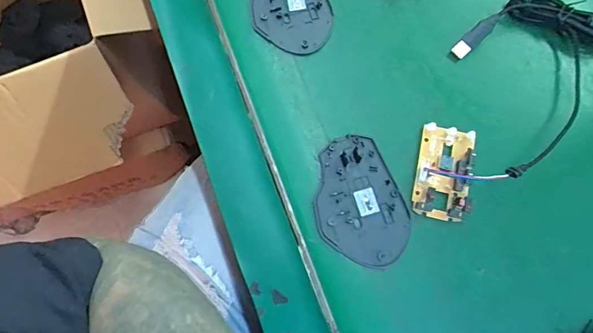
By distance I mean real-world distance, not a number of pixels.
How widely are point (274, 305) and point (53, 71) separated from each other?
0.41m

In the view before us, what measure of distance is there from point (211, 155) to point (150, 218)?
0.23 m

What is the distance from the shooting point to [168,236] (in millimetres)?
505

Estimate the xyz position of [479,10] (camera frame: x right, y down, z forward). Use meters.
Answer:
(0.170, -0.145, 0.387)

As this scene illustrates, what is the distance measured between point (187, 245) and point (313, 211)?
0.719ft

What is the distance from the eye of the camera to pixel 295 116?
37.4 cm

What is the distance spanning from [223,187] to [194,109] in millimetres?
75

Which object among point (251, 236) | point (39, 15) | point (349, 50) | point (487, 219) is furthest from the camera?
point (39, 15)

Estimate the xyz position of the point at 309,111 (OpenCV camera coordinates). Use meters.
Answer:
(0.012, -0.050, 0.374)

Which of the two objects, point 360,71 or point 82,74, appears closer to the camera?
point 360,71

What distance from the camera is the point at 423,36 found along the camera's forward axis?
0.39 meters

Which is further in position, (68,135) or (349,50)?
(68,135)

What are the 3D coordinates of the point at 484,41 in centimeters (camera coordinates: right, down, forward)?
(17.5, -11.7, 39.1)

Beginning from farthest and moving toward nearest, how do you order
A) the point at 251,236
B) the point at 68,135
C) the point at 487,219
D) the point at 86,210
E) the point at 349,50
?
the point at 86,210, the point at 68,135, the point at 487,219, the point at 349,50, the point at 251,236

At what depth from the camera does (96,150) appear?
0.59 m

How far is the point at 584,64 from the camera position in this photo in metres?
0.39

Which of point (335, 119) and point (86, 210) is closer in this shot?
point (335, 119)

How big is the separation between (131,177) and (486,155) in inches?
33.63

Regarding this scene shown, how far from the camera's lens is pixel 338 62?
0.38 metres

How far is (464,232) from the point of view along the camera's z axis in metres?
0.51

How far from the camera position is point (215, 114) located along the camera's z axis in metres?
0.37

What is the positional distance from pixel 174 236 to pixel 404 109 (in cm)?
31.1

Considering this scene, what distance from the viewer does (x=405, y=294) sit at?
0.53 meters
